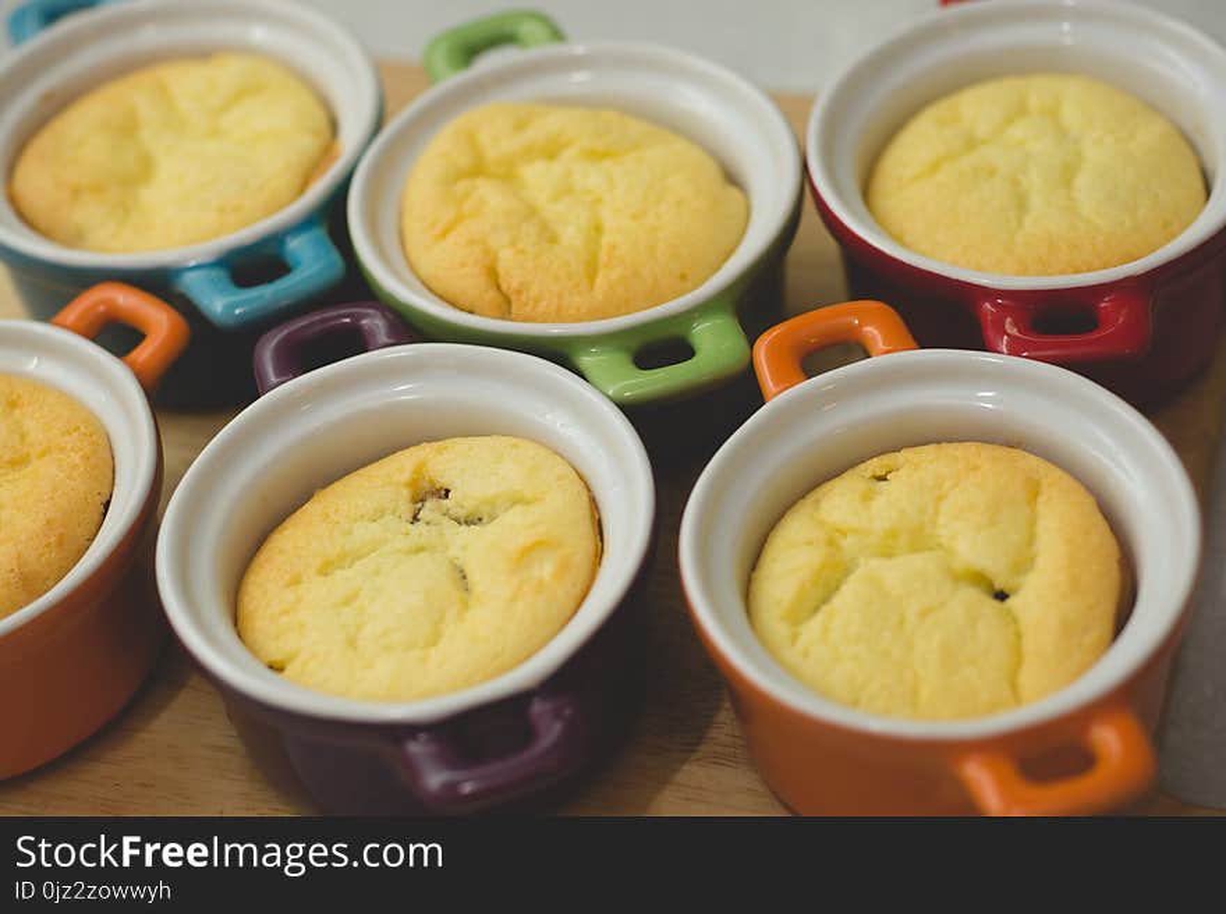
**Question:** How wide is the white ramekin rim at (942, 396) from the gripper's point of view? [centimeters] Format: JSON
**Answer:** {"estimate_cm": 10.2}

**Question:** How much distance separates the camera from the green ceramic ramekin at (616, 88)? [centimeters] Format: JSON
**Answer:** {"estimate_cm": 55.0}

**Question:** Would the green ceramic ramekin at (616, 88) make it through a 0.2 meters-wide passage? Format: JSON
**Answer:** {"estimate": true}

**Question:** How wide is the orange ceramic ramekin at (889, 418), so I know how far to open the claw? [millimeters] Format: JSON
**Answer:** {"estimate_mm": 96}

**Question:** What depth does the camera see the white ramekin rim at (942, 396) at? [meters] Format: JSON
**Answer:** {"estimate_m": 0.452}

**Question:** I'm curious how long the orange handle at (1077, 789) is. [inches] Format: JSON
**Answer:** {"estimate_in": 1.3}

